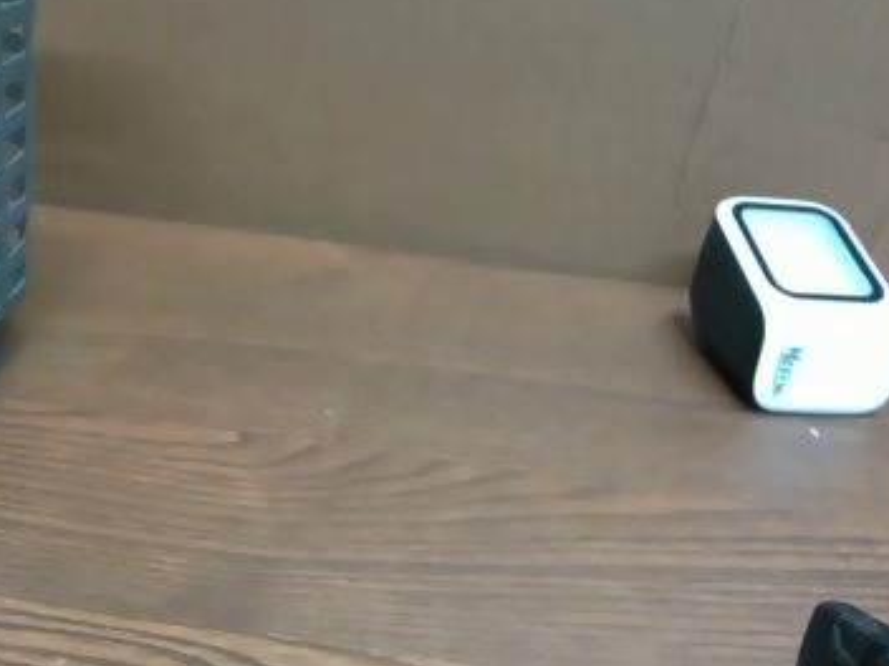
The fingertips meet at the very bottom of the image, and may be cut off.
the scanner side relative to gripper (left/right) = Right
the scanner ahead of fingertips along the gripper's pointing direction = 34.7 cm
